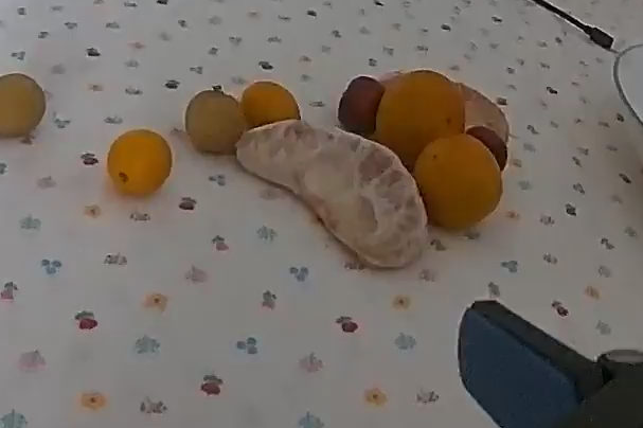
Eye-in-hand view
[request] I need to know whether the small orange fruit at [138, 161] is too wide for fingers that open to 5.1 cm. Is it?
A: Yes
B: No
[reply] B
[request] To head to the yellowish fruit at [462, 184], should the brownish fruit at [356, 113] move down or up in the image?
A: up
B: down
[reply] B
[request] In the picture, would the yellowish fruit at [462, 184] be moved right or left to get to the small orange fruit at [138, 161]?
A: right
B: left
[reply] B
[request] Work out the camera-relative left/right, up/down and forward/back move that takes the brownish fruit at [356, 113] to the spot where the small orange fruit at [138, 161] is.
A: 9.7 cm to the right / 1.9 cm down / 6.1 cm back
B: 9.7 cm to the left / 1.9 cm down / 6.1 cm back
[reply] B
